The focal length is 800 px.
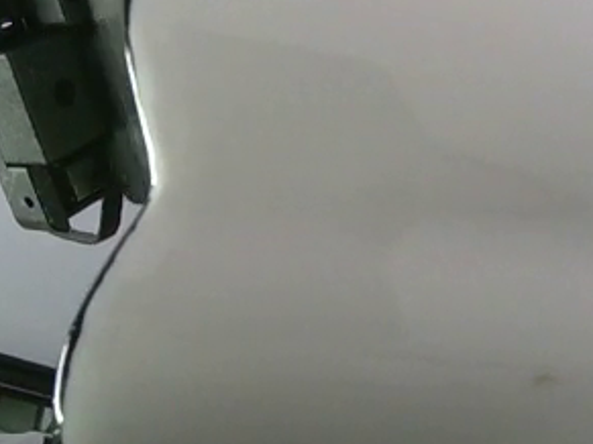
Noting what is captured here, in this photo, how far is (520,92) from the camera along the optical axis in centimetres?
6.7

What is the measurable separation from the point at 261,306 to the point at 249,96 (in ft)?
0.058

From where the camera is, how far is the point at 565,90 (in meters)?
0.068

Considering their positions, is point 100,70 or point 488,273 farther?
point 100,70

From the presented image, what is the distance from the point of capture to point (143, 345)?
0.067m

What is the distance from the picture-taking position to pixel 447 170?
0.221 ft

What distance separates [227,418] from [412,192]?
0.024 metres

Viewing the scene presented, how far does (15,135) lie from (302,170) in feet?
0.419

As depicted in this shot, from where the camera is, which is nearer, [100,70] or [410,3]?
[410,3]

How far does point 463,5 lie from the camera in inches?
2.67

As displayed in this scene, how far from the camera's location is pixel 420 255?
0.223 ft

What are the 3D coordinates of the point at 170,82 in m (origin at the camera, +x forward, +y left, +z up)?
(0.066, 0.010, 0.012)

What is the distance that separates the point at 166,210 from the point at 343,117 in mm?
17

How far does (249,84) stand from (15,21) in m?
0.126

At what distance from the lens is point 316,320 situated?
0.221 feet

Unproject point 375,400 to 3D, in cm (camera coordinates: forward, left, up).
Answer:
(6.8, -0.7, -1.5)

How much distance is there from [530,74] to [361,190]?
1.8 centimetres

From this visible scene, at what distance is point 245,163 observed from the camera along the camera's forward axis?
0.067m

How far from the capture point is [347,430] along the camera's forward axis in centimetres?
6.9

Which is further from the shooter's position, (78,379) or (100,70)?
(100,70)

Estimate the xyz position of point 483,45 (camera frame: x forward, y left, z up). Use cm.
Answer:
(6.7, -1.6, 1.5)
